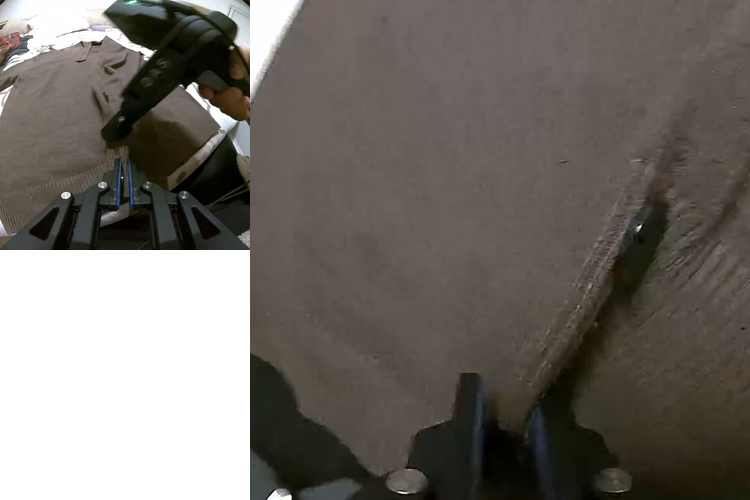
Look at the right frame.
How far is the dark button @ (645, 231) from me, looking through this camera? A rough figure will do. Say it as you would aloud.
Answer:
Thirteen centimetres
In three-dimensional space, how far apart are point (251, 298) and the dark button @ (645, 231)? A rough figure will do. Say it as you would aloud.
Answer:
Twenty-one centimetres
More than 30 centimetres between the camera and point (278, 267)? True or false?
Answer:
False
Compute the norm of the vector from point (313, 297) to point (270, 204). A rough figure will do. Say it as you would aloud.
Answer:
Six centimetres
Checking: how far is point (555, 114) from my camera right now? A rough figure will do. Say it as you would aloud.
Answer:
Fifteen centimetres
Tell me the distance between the camera and point (270, 204). A rough figure will do. Say it as you would aloud.
Answer:
Twenty-two centimetres
Which is nearer to the camera, would you say: point (313, 297) or point (655, 252)?
Answer:
Point (655, 252)
What's the depth of point (251, 298) in this frame? A rough figure will do. Say it as you would aloud.
Answer:
Twenty-four centimetres
